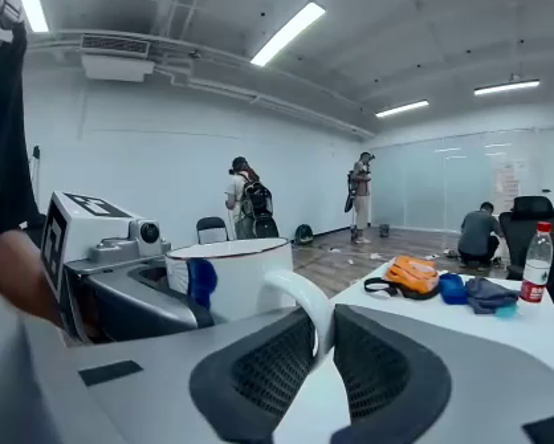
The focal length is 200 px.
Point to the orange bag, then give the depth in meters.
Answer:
[416, 272], 0.48 meters
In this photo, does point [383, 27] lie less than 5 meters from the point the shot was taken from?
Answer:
Yep
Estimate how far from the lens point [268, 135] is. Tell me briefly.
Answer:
Point [268, 135] lies at roughly 3.91 meters from the camera.
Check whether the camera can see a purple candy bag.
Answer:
Nope
